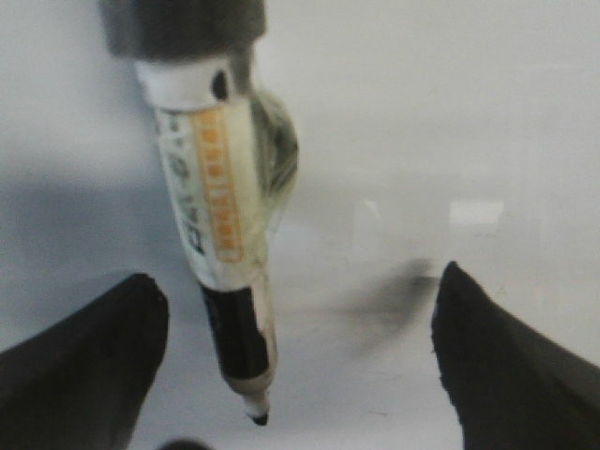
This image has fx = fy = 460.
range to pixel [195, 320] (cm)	14
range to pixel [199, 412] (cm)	17
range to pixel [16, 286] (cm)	13
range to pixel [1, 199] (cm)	11
